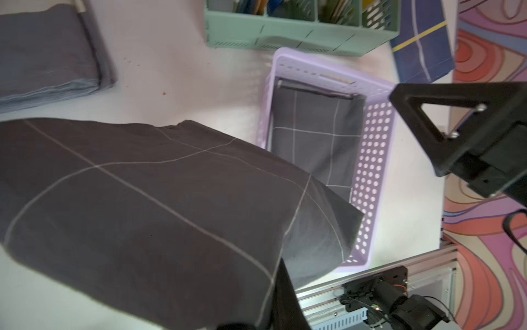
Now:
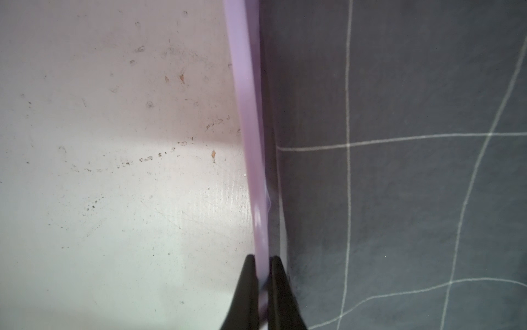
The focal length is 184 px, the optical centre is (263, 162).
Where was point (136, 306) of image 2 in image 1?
[76, 315]
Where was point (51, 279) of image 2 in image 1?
out of view
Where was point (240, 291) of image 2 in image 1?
on the gripper
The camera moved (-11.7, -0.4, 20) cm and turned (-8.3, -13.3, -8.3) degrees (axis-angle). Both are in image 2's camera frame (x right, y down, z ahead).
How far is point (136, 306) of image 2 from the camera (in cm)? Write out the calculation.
Same point in image 1: (76, 315)
Lens distortion: small, but non-square pixels can throw off triangulation
Estimated depth ≈ 20.8 cm
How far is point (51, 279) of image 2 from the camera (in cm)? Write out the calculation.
Same point in image 1: out of view, so can't triangulate
Estimated depth ≈ 19.8 cm
